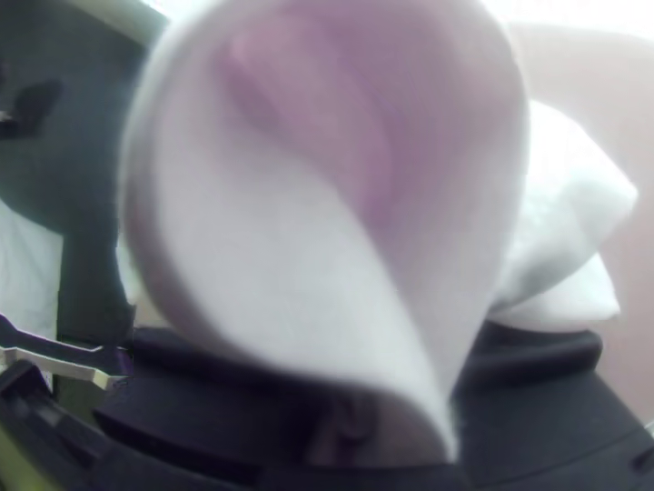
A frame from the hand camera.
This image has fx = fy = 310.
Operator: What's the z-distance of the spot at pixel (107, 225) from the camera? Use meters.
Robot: Roughly 0.960 meters.
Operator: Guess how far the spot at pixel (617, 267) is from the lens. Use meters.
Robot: The spot at pixel (617, 267) sits about 0.143 meters away.
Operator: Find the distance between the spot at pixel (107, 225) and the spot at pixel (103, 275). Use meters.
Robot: The distance is about 0.201 meters.
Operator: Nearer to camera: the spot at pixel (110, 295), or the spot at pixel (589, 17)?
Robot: Going with the spot at pixel (589, 17).
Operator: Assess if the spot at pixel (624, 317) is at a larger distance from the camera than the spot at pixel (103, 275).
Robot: Nope.
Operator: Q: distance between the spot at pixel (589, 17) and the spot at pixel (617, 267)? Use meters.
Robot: ~0.256 meters
